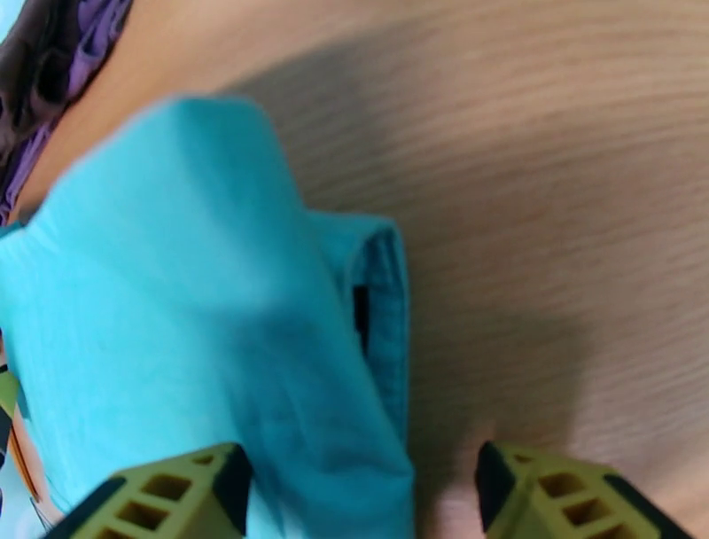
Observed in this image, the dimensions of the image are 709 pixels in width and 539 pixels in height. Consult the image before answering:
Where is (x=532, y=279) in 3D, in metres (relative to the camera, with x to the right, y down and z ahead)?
(0.045, 0.000, 0.092)

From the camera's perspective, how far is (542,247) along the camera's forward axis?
9.1 cm

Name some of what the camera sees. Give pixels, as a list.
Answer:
- trousers [196, 310]

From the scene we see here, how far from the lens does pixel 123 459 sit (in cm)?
15.0

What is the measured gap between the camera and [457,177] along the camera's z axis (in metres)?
0.10

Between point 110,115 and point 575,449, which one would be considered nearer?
point 575,449

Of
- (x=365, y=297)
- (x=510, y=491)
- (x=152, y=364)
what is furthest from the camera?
(x=152, y=364)

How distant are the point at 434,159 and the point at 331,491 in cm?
9.6

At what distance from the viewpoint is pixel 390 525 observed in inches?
3.46

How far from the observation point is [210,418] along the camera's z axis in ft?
0.39

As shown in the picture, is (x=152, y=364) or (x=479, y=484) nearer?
(x=479, y=484)

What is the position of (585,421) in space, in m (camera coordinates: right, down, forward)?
(0.064, 0.041, 0.087)

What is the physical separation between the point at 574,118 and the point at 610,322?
0.06 meters

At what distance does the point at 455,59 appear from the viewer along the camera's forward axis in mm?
96

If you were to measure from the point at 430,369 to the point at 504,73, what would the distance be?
9.0 cm

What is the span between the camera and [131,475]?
6.2 centimetres

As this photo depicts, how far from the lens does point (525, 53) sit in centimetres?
8.9

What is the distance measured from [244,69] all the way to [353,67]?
0.05m
